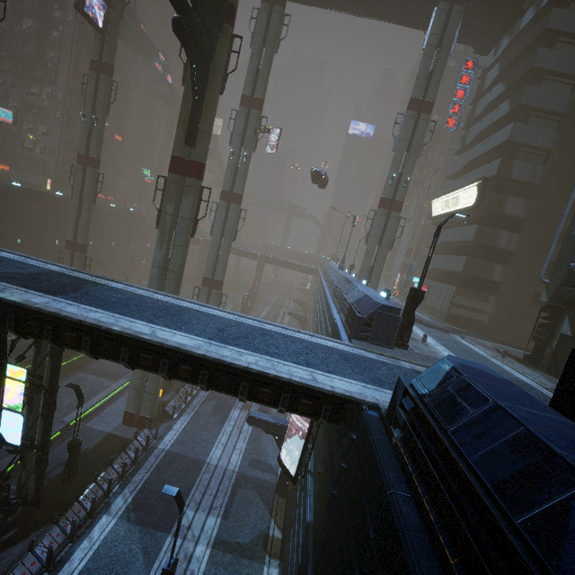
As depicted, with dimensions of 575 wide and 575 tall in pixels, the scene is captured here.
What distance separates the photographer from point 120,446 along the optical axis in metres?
19.2

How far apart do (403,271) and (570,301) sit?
40168mm

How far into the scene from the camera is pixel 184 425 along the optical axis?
22562 millimetres

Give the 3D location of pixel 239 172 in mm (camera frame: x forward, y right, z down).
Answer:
(28406, -4749, -11407)

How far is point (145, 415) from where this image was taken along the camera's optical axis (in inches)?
816

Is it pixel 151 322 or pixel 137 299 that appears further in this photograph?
pixel 137 299

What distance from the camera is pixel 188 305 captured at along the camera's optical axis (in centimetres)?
1220

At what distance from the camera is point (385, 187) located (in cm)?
2748

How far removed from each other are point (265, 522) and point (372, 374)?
43.1 feet

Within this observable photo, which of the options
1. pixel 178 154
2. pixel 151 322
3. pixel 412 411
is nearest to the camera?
pixel 412 411

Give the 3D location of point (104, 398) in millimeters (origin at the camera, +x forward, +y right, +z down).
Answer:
(24000, -15262, 9262)

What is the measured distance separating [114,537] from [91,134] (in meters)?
33.6

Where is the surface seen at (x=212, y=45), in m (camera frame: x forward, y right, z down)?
(16.34, -4.26, -13.76)

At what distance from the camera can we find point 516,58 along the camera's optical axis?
91.1 feet

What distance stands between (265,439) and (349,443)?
1743 centimetres

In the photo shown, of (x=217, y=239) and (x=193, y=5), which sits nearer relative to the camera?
(x=193, y=5)

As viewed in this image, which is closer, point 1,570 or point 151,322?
point 151,322

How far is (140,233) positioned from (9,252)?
53439 millimetres

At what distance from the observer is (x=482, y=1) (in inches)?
1033

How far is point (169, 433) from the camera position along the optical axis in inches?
840

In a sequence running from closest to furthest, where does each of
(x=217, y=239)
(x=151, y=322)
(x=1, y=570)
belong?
1. (x=151, y=322)
2. (x=1, y=570)
3. (x=217, y=239)

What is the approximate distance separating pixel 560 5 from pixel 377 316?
34.2 meters

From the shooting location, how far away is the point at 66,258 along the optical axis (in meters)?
31.2
